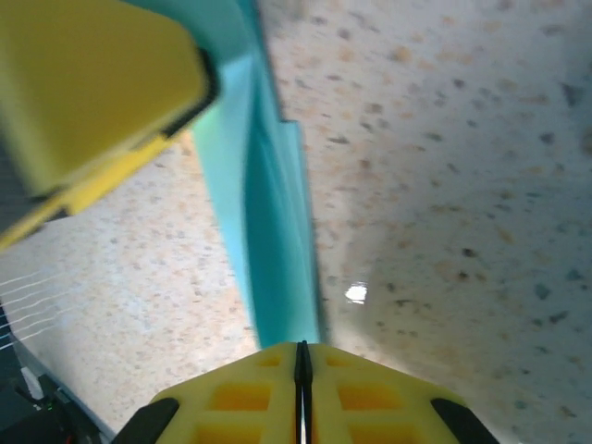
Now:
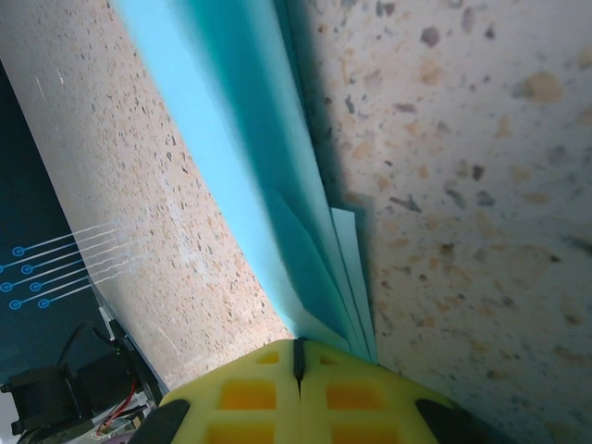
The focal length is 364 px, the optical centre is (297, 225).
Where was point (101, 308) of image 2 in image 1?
[24, 368]
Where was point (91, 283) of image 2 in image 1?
[13, 341]
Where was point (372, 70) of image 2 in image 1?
[312, 57]
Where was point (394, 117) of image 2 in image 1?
[327, 85]
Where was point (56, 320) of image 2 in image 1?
out of view
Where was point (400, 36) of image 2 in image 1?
[328, 35]
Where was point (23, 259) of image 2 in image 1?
out of view
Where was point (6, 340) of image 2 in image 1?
out of view
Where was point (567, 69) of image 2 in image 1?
[410, 43]
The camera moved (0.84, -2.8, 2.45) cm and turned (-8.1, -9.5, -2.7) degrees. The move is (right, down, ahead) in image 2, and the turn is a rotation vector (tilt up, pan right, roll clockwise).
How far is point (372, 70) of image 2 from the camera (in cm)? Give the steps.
Same point in image 1: (312, 57)
Lens distortion: small
Corrected for the turn = (312, 57) rotated by (8.1, 9.5, 2.7) degrees = (387, -13)
Parallax in y = -13 - 70 = -83 px
Pixels from centre = -13 - 225 = -238 px
Depth = (focal length × move down - pixels from centre × move ahead) / parallax = (364 × (-2.8) - (-238) × 2.45) / (-83) = (-1019.2 - (-583.1)) / (-83) = -436.1 / (-83) = 5.3 cm
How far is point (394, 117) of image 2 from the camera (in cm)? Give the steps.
Same point in image 1: (327, 85)
Lens distortion: small
Corrected for the turn = (327, 85) rotated by (8.1, 9.5, 2.7) degrees = (402, 20)
Parallax in y = 20 - 117 = -97 px
Pixels from centre = 20 - 225 = -205 px
Depth = (focal length × move down - pixels from centre × move ahead) / parallax = (364 × (-2.8) - (-205) × 2.45) / (-97) = (-1019.2 - (-502.25)) / (-97) = -516.95 / (-97) = 5.3 cm
